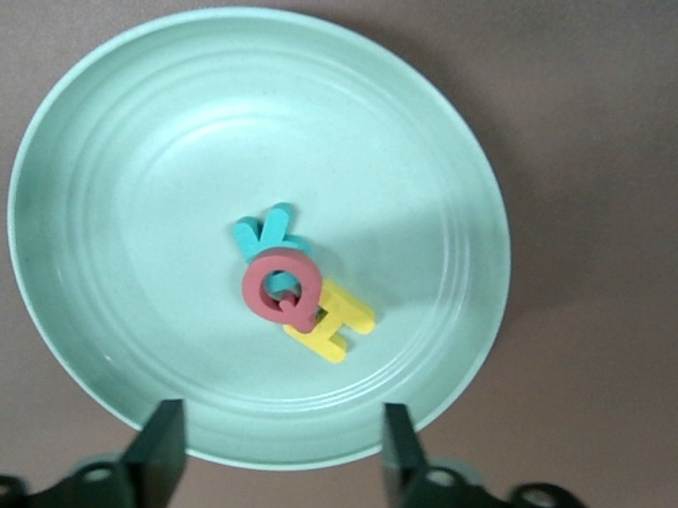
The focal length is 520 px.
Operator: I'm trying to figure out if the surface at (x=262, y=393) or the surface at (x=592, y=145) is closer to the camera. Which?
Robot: surface at (x=592, y=145)
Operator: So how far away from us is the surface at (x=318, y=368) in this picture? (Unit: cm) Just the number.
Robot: 24.8
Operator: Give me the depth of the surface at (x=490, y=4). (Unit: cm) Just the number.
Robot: 18.6
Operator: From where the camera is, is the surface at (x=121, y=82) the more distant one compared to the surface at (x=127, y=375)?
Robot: no
